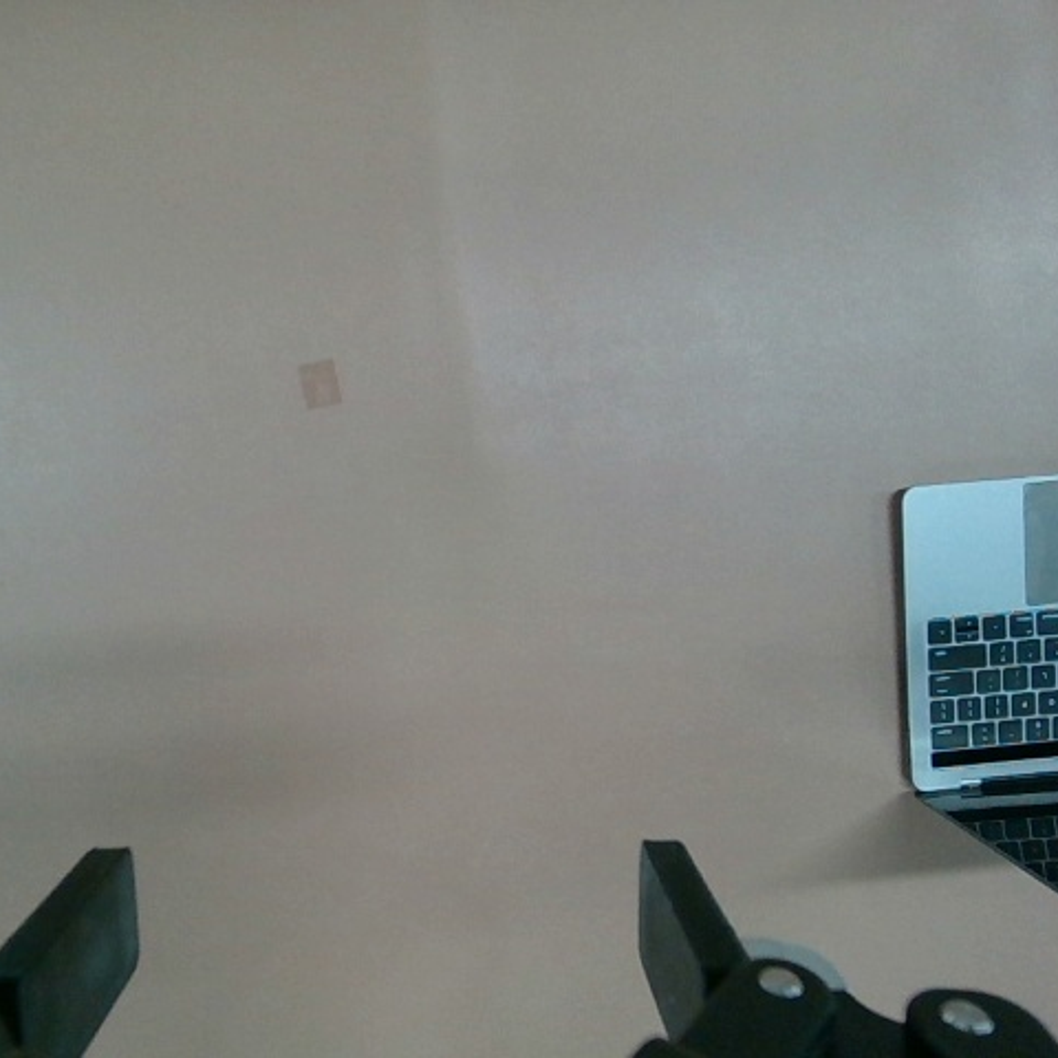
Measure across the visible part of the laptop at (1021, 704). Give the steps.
Physical size ≈ 24.7 cm
Edge pixels: (1021, 479), (1021, 865)
Size in pixels = 865 - 479 = 386 px
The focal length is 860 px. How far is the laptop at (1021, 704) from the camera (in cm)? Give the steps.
Distance = focal length · physical size / size in pixels = 860 · 24.7 / 386 = 55.0 cm
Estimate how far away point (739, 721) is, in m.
0.580
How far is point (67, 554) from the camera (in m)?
0.563
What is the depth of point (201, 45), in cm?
53.9
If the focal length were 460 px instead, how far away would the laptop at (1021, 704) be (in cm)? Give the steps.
Distance = focal length · physical size / size in pixels = 460 · 24.7 / 386 = 29.4 cm
